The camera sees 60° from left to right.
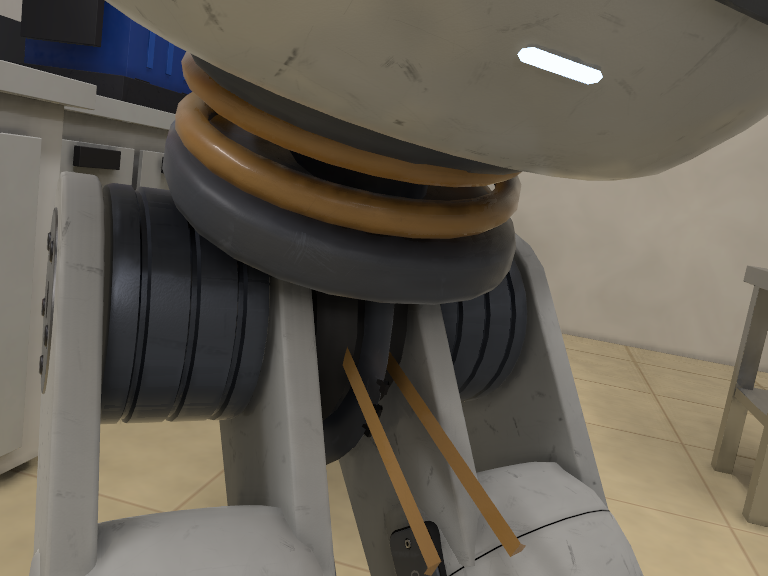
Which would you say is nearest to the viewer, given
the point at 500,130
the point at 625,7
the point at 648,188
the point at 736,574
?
the point at 625,7

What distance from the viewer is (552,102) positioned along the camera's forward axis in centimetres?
16.7

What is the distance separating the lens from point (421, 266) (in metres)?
0.253

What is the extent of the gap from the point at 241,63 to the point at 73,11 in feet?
6.713

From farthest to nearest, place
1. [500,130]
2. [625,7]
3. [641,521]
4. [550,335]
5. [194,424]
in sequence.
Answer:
[194,424], [641,521], [550,335], [500,130], [625,7]

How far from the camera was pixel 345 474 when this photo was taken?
1.127ft

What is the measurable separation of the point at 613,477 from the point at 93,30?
1938mm

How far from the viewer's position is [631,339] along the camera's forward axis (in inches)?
147.83

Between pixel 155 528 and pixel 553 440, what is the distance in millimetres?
199

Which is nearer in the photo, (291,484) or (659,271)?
(291,484)

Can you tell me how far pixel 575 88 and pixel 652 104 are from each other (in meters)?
0.027

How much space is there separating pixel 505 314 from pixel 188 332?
160 mm

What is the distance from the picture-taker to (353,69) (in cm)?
15.8

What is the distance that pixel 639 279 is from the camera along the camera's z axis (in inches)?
145.89

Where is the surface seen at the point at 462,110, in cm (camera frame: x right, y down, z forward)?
(2.0, -4.5, 16.8)

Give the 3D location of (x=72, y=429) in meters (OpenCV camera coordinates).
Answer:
(-0.100, 0.046, 0.212)

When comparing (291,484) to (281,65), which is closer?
(281,65)

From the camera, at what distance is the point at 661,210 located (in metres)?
3.635

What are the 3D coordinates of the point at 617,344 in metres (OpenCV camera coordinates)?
(1.336, 0.323, 3.769)

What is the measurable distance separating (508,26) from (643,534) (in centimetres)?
163.6

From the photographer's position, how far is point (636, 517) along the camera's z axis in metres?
1.621

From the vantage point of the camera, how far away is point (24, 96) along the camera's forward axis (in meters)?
1.201

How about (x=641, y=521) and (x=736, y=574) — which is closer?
(x=736, y=574)
